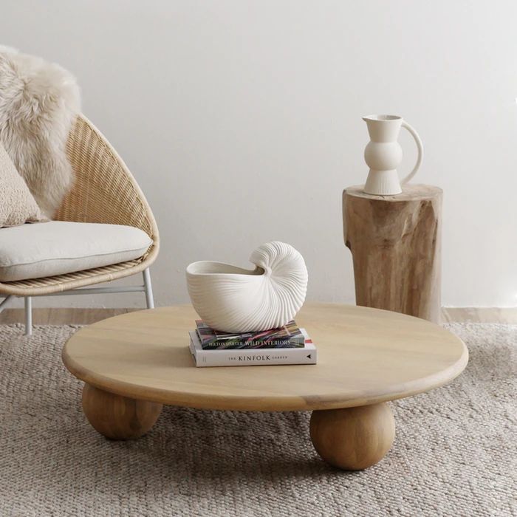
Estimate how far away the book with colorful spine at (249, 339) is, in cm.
396.9
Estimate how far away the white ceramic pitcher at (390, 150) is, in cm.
505.1
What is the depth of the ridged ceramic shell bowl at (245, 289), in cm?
400.7
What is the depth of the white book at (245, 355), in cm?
395.4
